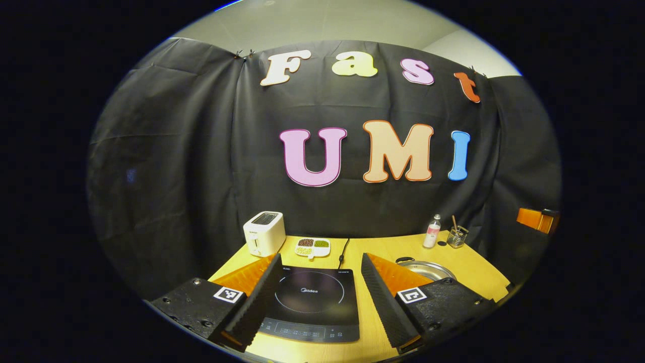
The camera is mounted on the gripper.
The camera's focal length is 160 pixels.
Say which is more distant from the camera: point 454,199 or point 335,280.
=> Point 454,199.
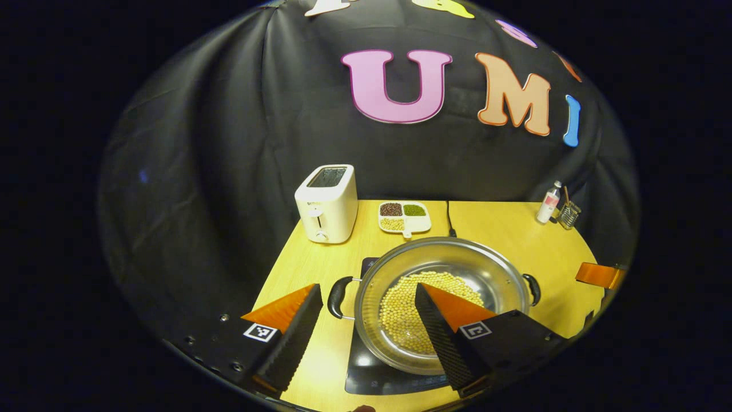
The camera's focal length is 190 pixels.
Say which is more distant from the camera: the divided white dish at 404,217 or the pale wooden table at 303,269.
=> The divided white dish.
